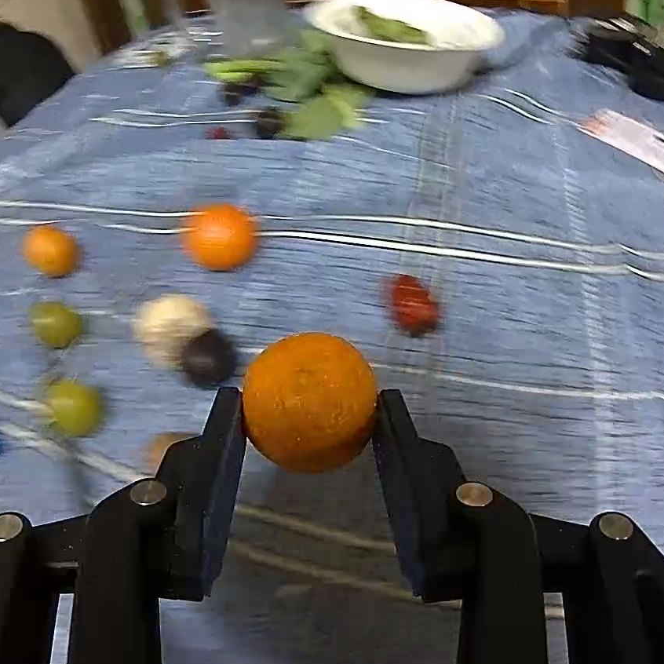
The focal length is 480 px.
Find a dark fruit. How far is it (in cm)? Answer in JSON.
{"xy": [207, 355], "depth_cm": 18.8}
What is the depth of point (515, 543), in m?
0.062
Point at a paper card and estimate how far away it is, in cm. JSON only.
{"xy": [645, 143], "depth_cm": 26.8}
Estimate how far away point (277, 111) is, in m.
0.335
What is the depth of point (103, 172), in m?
0.334
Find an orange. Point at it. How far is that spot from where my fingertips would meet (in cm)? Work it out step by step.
Where the fingertips would meet: at (308, 407), depth ~ 12.9 cm
Orange: at (309, 402), depth ~ 10.4 cm
Ahead = object depth - fingertip depth = 10.4 - 12.9 = -2.5 cm
Right of the fingertips ~ 0.0 cm
Down from the fingertips ~ -0.8 cm
Total distance = sqrt(ahead**2 + right**2 + down**2) = sqrt((-2.5)**2 + 0.0**2 + (-0.8)**2) = 2.6 cm
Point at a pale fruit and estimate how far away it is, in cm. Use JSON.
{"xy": [171, 326], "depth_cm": 19.5}
